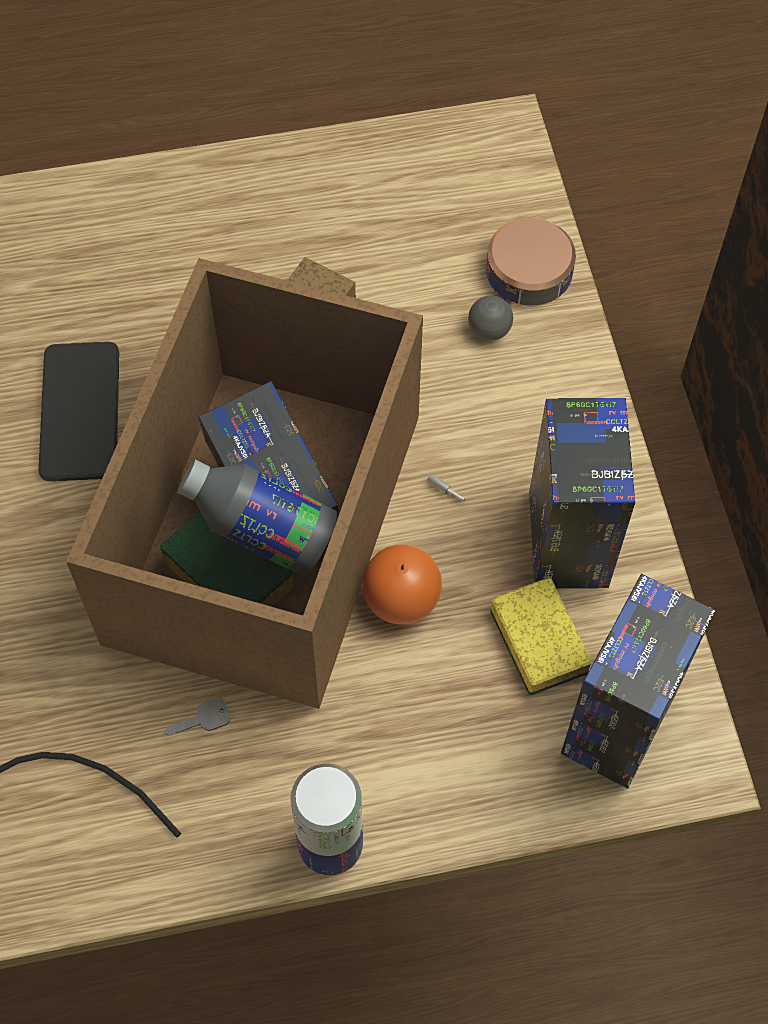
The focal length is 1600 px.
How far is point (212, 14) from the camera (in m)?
2.61
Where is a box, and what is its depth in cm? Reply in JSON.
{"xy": [635, 679], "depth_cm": 119.6}
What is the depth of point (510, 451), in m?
1.48
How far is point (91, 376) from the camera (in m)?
1.50
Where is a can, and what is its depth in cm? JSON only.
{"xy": [530, 261], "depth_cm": 153.4}
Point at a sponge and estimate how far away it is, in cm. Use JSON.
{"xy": [224, 564], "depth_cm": 138.6}
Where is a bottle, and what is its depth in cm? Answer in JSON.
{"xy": [261, 513], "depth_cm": 125.7}
